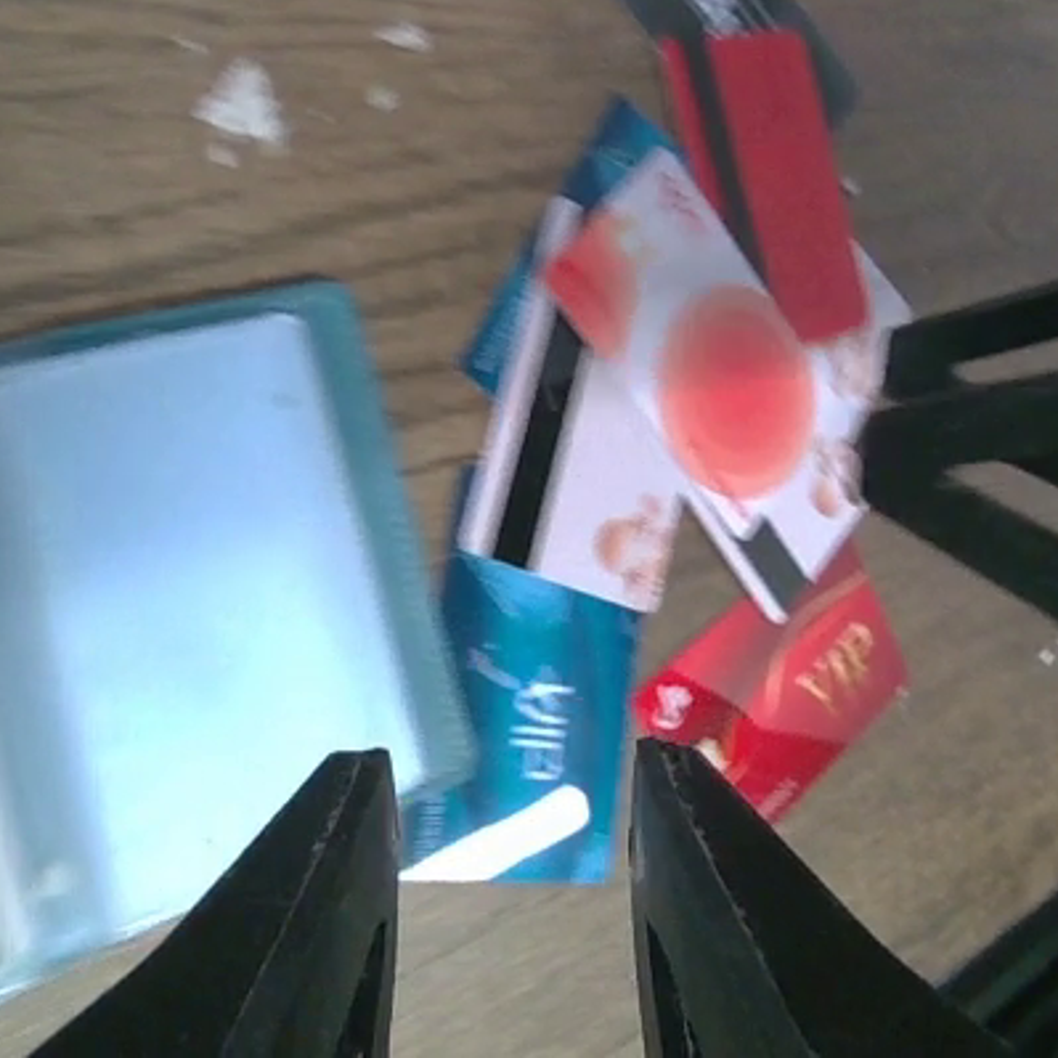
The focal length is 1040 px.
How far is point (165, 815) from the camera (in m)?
0.174
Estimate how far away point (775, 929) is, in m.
0.060
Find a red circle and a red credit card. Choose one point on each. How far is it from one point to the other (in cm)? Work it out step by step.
Red circle: pixel (738, 393), depth ≈ 26.4 cm
Red credit card: pixel (743, 91), depth ≈ 27.7 cm
Offset in the image plane ≈ 8.1 cm
Depth offset = 27.7 - 26.4 = 1.3 cm
Total distance = sqrt(offset in the image plane^2 + depth offset^2) = sqrt(8.1^2 + 1.3^2) = 8.2 cm
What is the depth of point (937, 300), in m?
0.315
